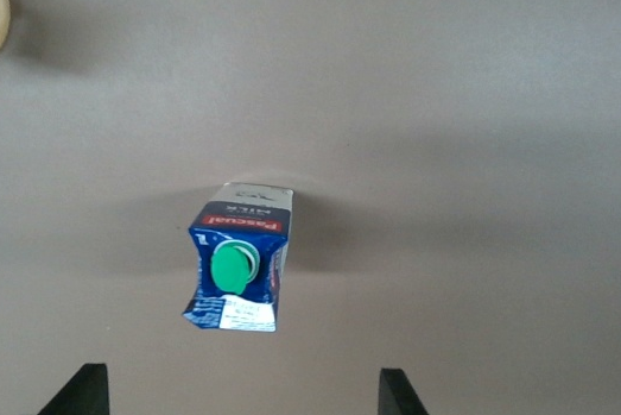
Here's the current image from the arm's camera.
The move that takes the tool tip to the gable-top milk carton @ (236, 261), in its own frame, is 0.014m left, 0.021m up and 0.147m forward.
